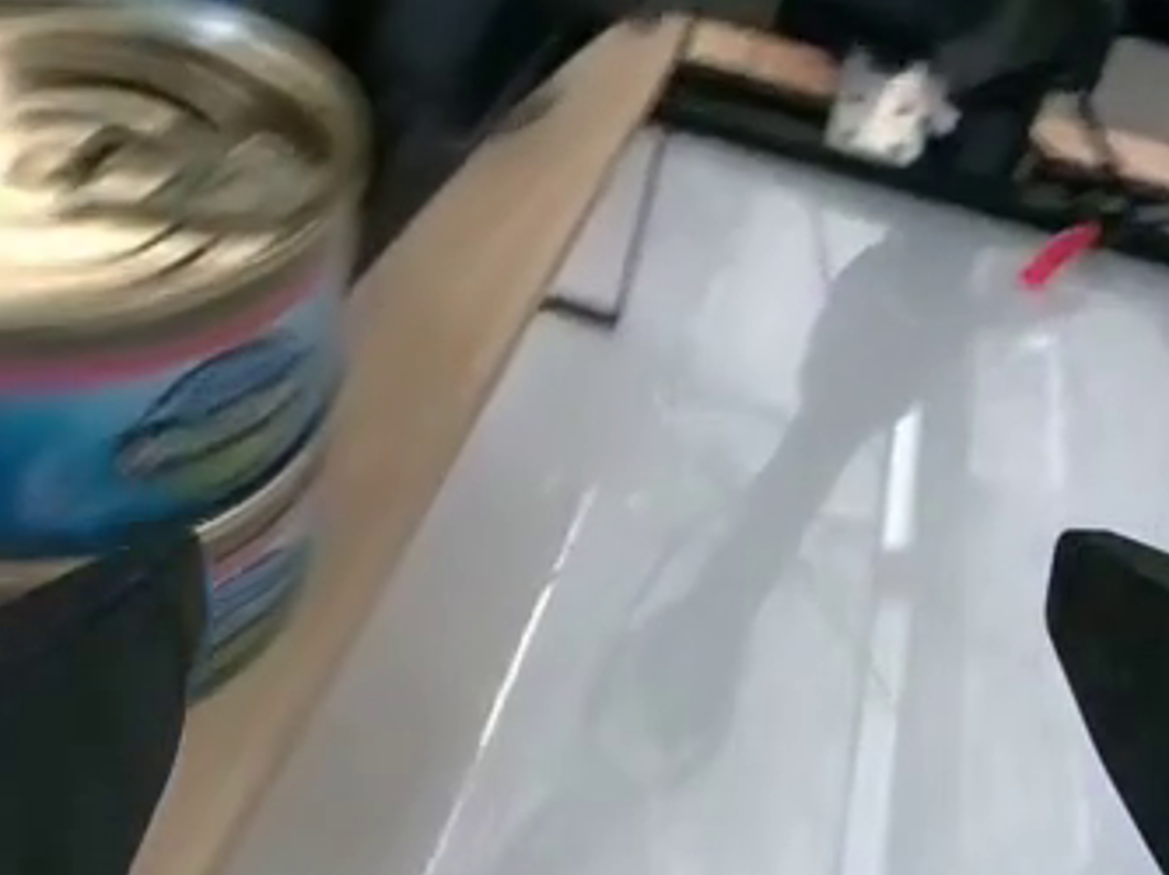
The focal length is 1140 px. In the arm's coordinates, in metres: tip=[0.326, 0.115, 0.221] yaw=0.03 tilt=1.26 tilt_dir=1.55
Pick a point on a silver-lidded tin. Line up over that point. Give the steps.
Silver-lidded tin: pixel (5, 194)
Where the gripper would land: below the picture
Error right in the picture ≈ -0.075 m
Error up in the picture ≈ 0.047 m
Picture right, in the arm's axes = (cos(yaw), sin(yaw)) = (cos(0.03), sin(0.03)) = (1.000, 0.030)
Picture up, in the arm's axes = (-sin(yaw), cos(yaw)) = (-0.030, 1.000)
Move = error right × picture right + error up × picture up = -0.075 × (1.000, 0.030) + 0.047 × (-0.030, 1.000) = (-0.076, 0.045) m
New position = tip + move = (0.326, 0.115) + (-0.076, 0.045) = (0.250, 0.160) m
Distance to move = √((-0.076)² + 0.045²) = 0.088 m
Already lined up (within 0.02 m)? 0.088 ≥ 0.02, so no
